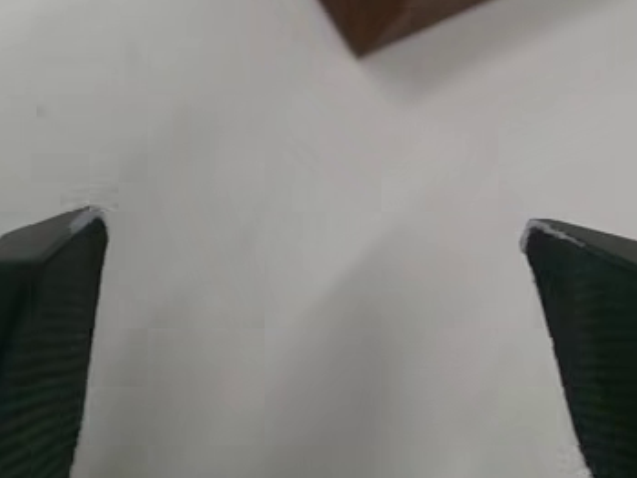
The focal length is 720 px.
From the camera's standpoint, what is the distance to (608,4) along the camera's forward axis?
199 mm

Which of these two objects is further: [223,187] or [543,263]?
[223,187]

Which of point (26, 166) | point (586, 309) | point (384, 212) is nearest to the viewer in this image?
point (586, 309)

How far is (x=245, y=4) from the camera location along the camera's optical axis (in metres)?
0.151

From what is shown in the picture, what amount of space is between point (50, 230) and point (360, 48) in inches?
3.47

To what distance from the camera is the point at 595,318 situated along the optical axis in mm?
88

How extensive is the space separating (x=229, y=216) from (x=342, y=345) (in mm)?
32

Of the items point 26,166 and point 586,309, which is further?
point 26,166

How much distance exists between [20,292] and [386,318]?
0.085 metres

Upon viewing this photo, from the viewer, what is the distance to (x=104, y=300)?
121 mm

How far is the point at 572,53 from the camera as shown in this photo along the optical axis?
0.618 feet

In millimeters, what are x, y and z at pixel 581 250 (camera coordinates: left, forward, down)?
(-32, 91, 1)

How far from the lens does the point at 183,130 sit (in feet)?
0.447

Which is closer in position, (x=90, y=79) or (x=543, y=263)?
(x=543, y=263)

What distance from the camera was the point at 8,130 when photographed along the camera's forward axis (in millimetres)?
121

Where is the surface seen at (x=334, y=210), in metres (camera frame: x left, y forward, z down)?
(-0.003, 0.145, -0.006)

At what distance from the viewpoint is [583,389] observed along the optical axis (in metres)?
0.092

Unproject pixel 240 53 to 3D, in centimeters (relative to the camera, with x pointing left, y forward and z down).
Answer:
(1.7, 14.7, -3.9)

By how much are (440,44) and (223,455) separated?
10.6 cm

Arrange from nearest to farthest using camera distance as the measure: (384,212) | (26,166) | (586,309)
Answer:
(586,309) < (26,166) < (384,212)

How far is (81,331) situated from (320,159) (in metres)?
0.070

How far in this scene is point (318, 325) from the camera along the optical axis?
0.448 feet

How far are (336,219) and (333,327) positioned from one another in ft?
0.071
